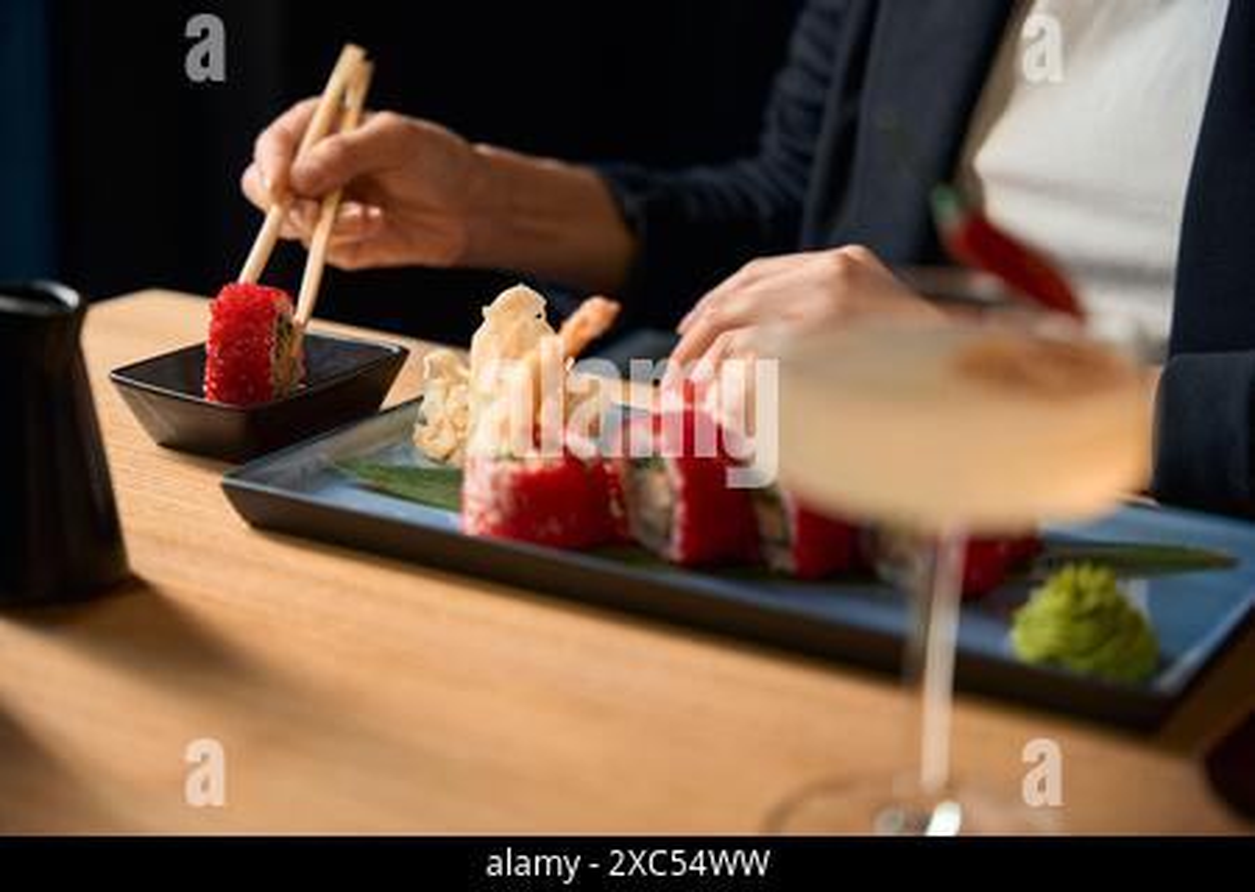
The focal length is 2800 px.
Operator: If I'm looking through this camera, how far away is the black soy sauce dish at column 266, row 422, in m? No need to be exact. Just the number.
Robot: 0.97
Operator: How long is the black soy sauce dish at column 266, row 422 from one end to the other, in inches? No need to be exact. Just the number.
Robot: 4
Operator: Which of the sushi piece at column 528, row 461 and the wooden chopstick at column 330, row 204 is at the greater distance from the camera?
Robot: wooden chopstick
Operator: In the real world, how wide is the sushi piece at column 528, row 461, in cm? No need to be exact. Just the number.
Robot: 5
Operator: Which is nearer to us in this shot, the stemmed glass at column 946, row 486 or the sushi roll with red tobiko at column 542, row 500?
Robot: stemmed glass
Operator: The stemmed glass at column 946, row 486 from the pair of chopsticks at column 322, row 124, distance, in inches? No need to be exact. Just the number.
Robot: 20
